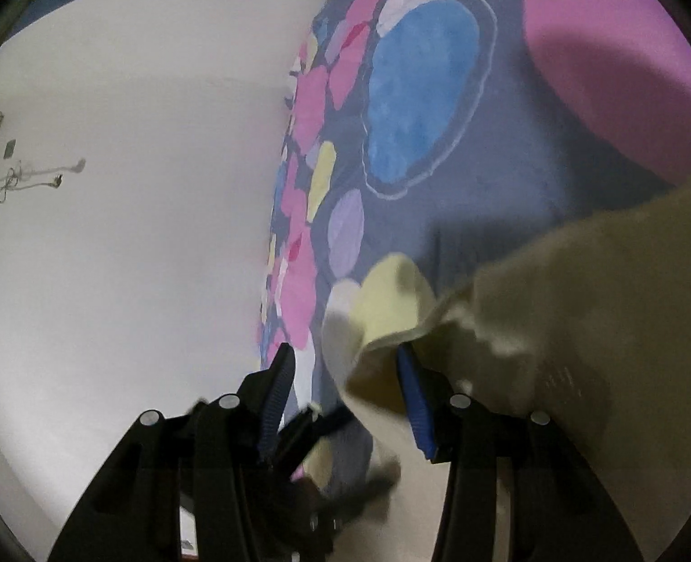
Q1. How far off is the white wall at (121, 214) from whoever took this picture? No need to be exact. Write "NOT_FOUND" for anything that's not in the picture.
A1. 0.69 metres

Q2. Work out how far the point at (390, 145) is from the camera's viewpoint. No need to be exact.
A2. 0.17 metres

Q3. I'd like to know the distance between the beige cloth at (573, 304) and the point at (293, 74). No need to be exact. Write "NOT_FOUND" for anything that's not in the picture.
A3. 0.82 metres

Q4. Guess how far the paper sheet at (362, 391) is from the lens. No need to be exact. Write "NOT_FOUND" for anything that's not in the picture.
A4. NOT_FOUND

